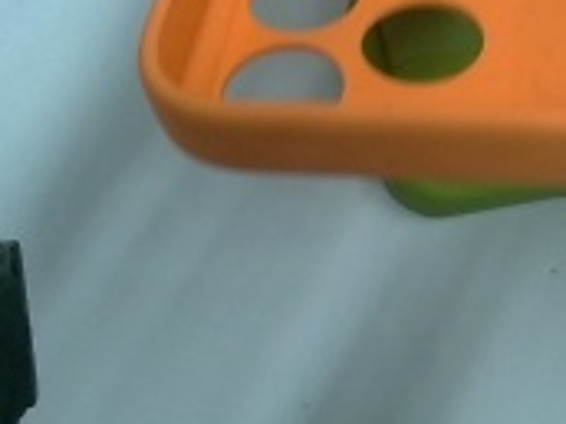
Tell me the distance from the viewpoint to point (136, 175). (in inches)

About 7.5 in

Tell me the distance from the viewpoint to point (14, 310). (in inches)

About 3.3 in

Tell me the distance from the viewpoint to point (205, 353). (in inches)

About 6.9 in

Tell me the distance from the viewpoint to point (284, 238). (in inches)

About 7.3 in

